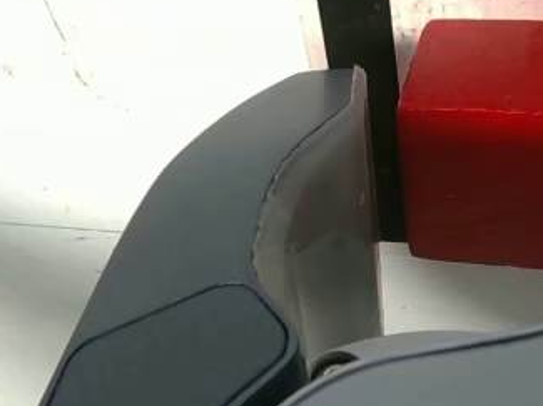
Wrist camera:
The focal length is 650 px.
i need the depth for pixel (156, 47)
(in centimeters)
The estimated depth of pixel (156, 47) from the camera is 18.2 cm.
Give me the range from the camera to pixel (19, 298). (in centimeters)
The distance between the lens and pixel (19, 298) is 28.5 cm.
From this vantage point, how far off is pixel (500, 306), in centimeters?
Along the camera's viewing axis, pixel (500, 306) is 20.2 cm out.
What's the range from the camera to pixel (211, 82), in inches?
Pixel (211, 82) has a depth from the camera of 7.2 in.
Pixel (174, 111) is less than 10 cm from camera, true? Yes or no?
no
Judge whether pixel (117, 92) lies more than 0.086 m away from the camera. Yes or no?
yes
